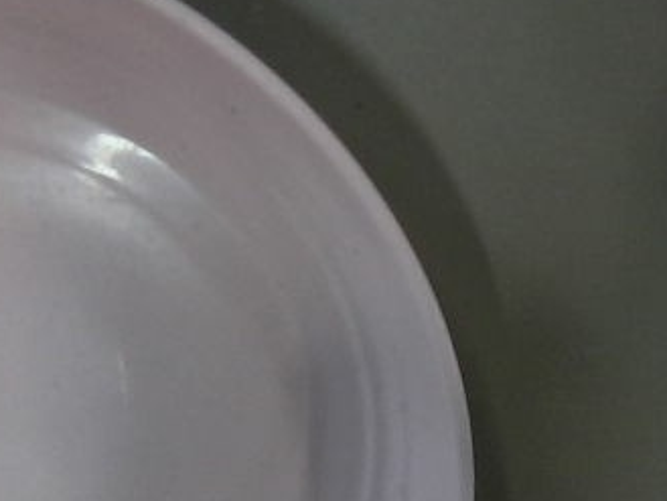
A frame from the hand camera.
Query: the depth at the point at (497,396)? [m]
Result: Measured from the camera, the point at (497,396) is 0.191 m away.
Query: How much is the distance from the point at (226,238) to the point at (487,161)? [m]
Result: Straight-line distance, the point at (226,238) to the point at (487,161): 0.052 m.
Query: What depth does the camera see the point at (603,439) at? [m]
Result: The distance between the camera and the point at (603,439) comes out to 0.190 m.
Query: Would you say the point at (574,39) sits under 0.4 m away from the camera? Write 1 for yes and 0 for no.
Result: 1
